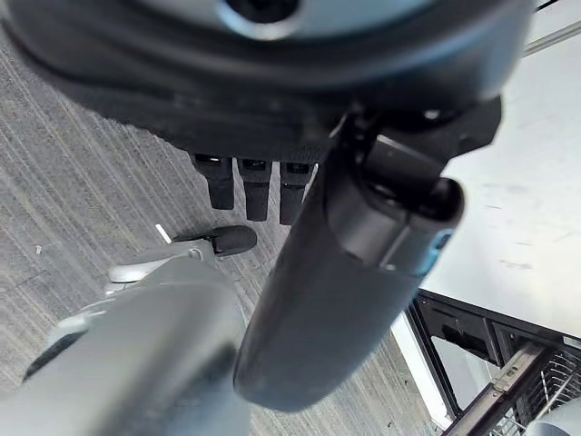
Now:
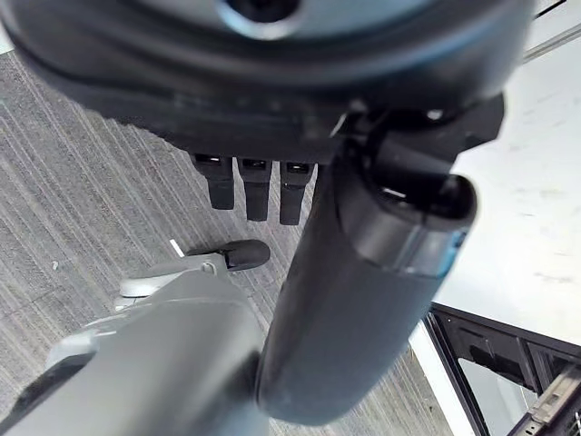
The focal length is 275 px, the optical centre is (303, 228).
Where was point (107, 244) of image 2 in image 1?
[91, 228]
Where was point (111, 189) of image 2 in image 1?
[93, 172]
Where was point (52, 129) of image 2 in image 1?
[30, 110]
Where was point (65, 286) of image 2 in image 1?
[50, 270]
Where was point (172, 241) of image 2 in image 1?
[157, 226]
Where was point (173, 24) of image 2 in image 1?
on the gripper
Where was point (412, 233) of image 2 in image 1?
moved
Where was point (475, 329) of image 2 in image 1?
[447, 310]
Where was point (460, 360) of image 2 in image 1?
[433, 338]
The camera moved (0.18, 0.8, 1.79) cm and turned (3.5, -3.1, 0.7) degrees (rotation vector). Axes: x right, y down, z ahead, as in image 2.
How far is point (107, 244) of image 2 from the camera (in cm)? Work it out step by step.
Match in image 1: (91, 228)
Lens distortion: small
With the camera's turn undone = (91, 228) rotated by (-3.5, 3.1, -0.7) degrees = (114, 247)
Shift in x = 114 - 107 = 7 px, too small to triangulate
Depth by eye: about 57.1 cm
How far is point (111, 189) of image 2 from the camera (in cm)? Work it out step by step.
Match in image 1: (93, 172)
Lens distortion: small
With the camera's turn undone = (93, 172) rotated by (-3.5, 3.1, -0.7) degrees = (117, 193)
Shift in x = 117 - 111 = 6 px, too small to triangulate
Depth by eye: about 56.7 cm
